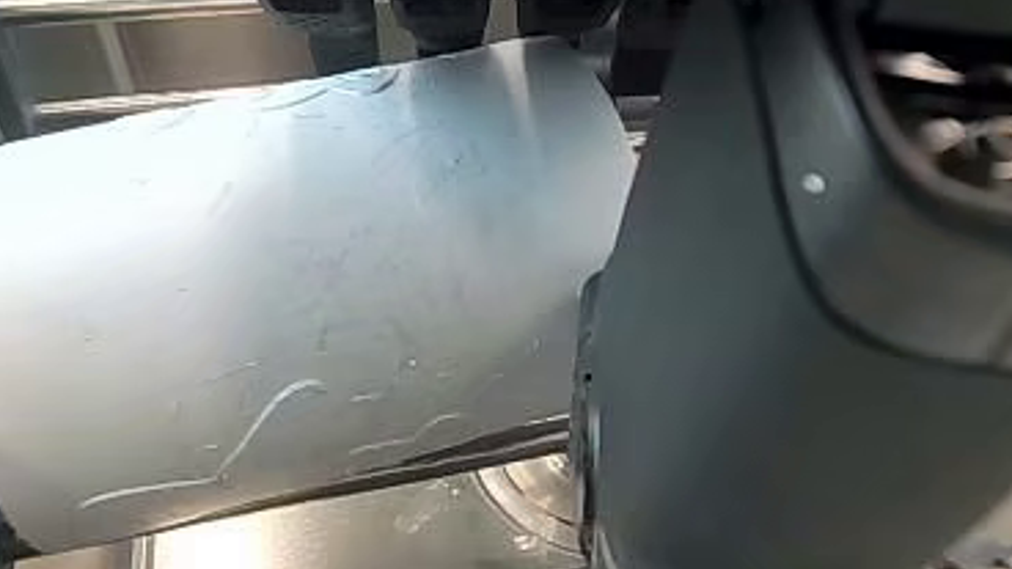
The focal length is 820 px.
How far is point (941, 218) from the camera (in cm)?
4.7
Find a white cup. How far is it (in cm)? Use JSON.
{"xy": [270, 279], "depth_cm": 10.4}
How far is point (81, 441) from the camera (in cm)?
10.6
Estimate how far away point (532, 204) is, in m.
0.108
